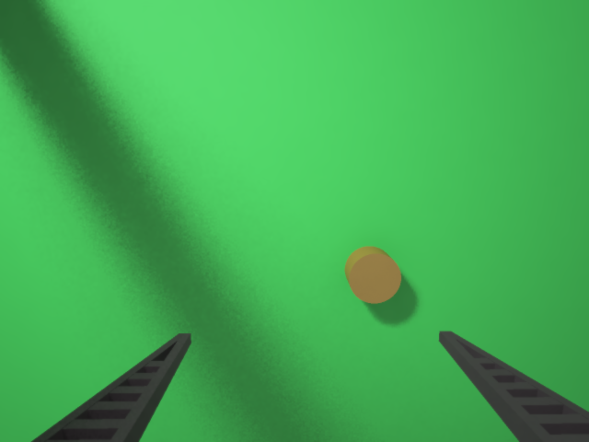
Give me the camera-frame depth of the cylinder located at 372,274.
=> 231 millimetres.
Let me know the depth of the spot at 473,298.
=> 255 millimetres.
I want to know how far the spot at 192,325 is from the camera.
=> 260 millimetres.
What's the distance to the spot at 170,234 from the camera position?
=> 248 millimetres.
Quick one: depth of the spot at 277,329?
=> 260 millimetres.
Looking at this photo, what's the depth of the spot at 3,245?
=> 250 millimetres.
